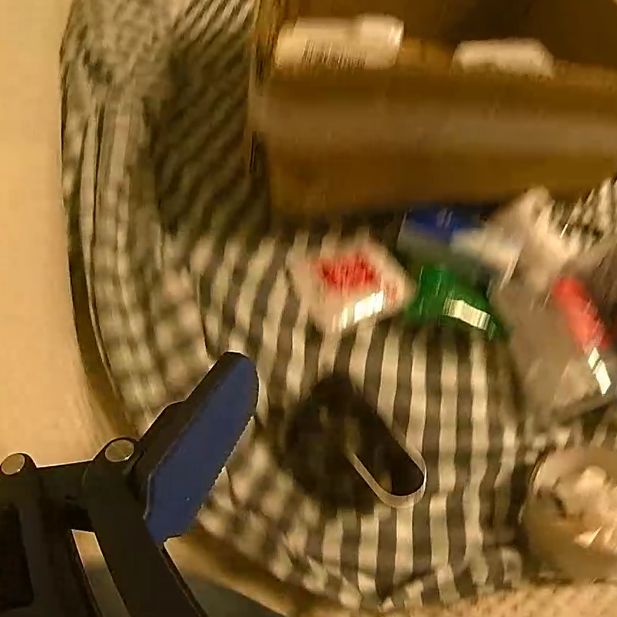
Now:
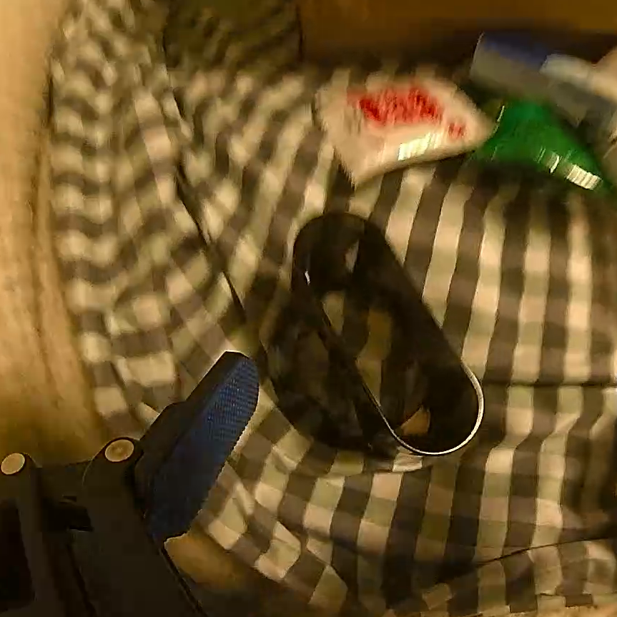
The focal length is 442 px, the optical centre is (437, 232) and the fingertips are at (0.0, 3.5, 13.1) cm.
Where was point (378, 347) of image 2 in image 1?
[354, 440]
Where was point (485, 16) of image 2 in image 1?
[408, 194]
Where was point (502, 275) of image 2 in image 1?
[427, 388]
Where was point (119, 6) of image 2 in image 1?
[119, 177]
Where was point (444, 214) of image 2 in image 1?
[386, 353]
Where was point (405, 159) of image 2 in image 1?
[359, 319]
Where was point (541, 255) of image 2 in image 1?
[452, 371]
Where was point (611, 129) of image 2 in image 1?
[498, 283]
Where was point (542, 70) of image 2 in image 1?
[449, 244]
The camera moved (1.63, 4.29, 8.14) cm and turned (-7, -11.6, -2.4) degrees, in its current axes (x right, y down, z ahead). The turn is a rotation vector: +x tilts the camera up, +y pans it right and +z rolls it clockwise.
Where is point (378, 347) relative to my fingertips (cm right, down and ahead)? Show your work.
Same point in image 1: (354, 440)
Lens distortion: too large to triangulate
Depth by eye ~ 14.0 cm
Right of the camera ~ -1.9 cm
Down from the camera ~ 3.8 cm
Offset = (right, down, depth) - fingertips = (-1.9, 3.8, 14.0) - (0.0, 3.5, 13.1) = (-1.9, 0.3, 0.9) cm
Would closing now pinch that exact spot? maybe
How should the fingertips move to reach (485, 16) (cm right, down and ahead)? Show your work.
Same point in image 1: (408, 194)
Lens distortion: too large to triangulate
Depth by eye ~ 17.3 cm
Right of the camera ~ 2.1 cm
Down from the camera ~ -9.3 cm
Offset = (right, down, depth) - fingertips = (2.1, -9.3, 17.3) - (0.0, 3.5, 13.1) = (2.1, -12.8, 4.2) cm
Would closing now pinch that exact spot? no
